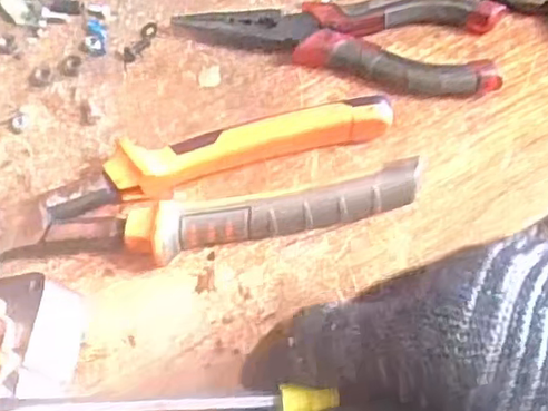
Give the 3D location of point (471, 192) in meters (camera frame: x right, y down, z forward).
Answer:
(0.090, -0.006, 0.329)

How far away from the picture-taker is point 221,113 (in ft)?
1.14

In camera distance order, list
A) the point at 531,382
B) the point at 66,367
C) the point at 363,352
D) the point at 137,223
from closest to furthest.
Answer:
1. the point at 531,382
2. the point at 363,352
3. the point at 66,367
4. the point at 137,223

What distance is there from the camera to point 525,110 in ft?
1.12

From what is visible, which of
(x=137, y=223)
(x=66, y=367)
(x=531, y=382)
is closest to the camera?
(x=531, y=382)

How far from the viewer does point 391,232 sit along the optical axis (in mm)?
323

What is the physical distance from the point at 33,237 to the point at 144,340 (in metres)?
0.06

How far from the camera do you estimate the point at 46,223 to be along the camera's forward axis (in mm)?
310

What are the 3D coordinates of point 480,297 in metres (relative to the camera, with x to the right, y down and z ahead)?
(0.056, 0.025, 0.196)

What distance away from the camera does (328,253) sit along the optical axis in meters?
0.32

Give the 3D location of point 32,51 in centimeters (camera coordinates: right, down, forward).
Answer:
(-12.2, -7.8, 36.7)

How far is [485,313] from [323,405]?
65 millimetres

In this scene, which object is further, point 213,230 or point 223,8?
point 223,8

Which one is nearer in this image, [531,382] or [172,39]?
[531,382]

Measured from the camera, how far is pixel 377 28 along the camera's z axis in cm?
35.6

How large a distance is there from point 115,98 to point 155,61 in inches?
1.10

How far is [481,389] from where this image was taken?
0.19 metres

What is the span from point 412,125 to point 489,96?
1.55 inches

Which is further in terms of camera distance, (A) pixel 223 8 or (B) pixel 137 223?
(A) pixel 223 8

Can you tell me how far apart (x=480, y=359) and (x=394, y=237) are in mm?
137

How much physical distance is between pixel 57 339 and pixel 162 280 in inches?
2.98

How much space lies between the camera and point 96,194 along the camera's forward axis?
1.040 feet

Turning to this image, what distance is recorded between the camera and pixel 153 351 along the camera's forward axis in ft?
1.01
